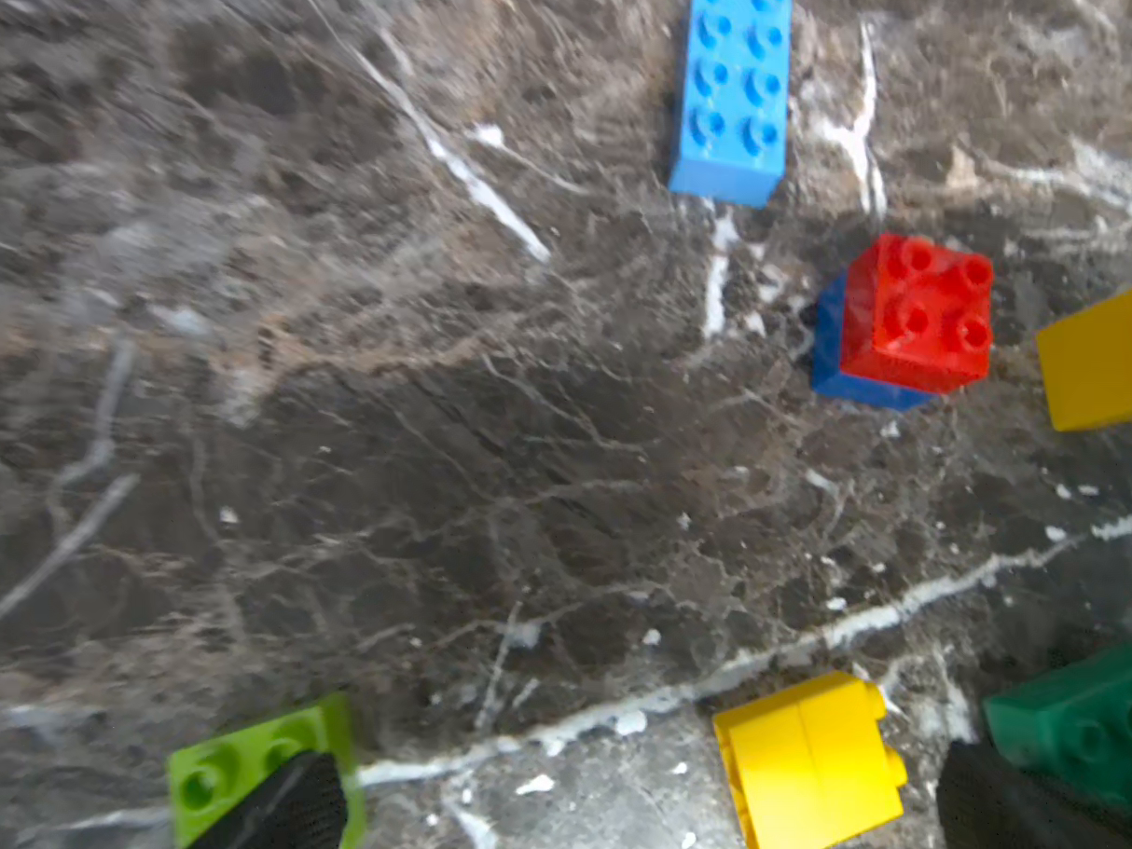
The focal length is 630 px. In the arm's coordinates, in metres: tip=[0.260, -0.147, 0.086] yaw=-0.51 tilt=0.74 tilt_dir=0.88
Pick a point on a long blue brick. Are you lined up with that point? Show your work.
Long blue brick: pixel (736, 48)
Spot straight below the gripper: (585, 697)
Gap right in the image ≈ 0.042 m
Gap up in the image ≈ 0.176 m
Image right, in the arm's axes = (cos(yaw), sin(yaw)) = (cos(-0.51), sin(-0.51)) = (0.873, -0.488)
Image up, in the arm's axes = (-sin(yaw), cos(yaw)) = (0.488, 0.873)
Move = gap right × image right + gap up × image up = 0.042 × (0.873, -0.488) + 0.176 × (0.488, 0.873) = (0.123, 0.133) m
New position = tip + move = (0.260, -0.147) + (0.123, 0.133) = (0.383, -0.014) m
Distance to move = √(0.123² + 0.133²) = 0.181 m
Lined up (within 0.02 m)? 0.181 ≥ 0.02, so no
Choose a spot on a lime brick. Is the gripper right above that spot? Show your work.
Lime brick: pixel (213, 771)
Spot straight below the gripper: (585, 697)
Gap right in the image ≈ -0.080 m
Gap up in the image ≈ -0.009 m
Image right, in the arm's axes = (cos(yaw), sin(yaw)) = (cos(-0.51), sin(-0.51)) = (0.873, -0.488)
Image up, in the arm's axes = (-sin(yaw), cos(yaw)) = (0.488, 0.873)
Move = gap right × image right + gap up × image up = -0.080 × (0.873, -0.488) + (-0.009) × (0.488, 0.873) = (-0.074, 0.031) m
New position = tip + move = (0.260, -0.147) + (-0.074, 0.031) = (0.186, -0.116) m
Distance to move = √((-0.074)² + 0.031²) = 0.080 m
Lined up (within 0.02 m)? 0.080 ≥ 0.02, so no
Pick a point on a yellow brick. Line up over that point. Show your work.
Yellow brick: pixel (1127, 362)
Spot straight below the gripper: (585, 697)
Gap right in the image ≈ 0.151 m
Gap up in the image ≈ 0.083 m
Image right, in the arm's axes = (cos(yaw), sin(yaw)) = (cos(-0.51), sin(-0.51)) = (0.873, -0.488)
Image up, in the arm's axes = (-sin(yaw), cos(yaw)) = (0.488, 0.873)
Move = gap right × image right + gap up × image up = 0.151 × (0.873, -0.488) + 0.083 × (0.488, 0.873) = (0.172, -0.001) m
New position = tip + move = (0.260, -0.147) + (0.172, -0.001) = (0.432, -0.148) m
Distance to move = √(0.172² + (-0.001)²) = 0.172 m
Lined up already (within 0.02 m)? 0.172 ≥ 0.02, so no
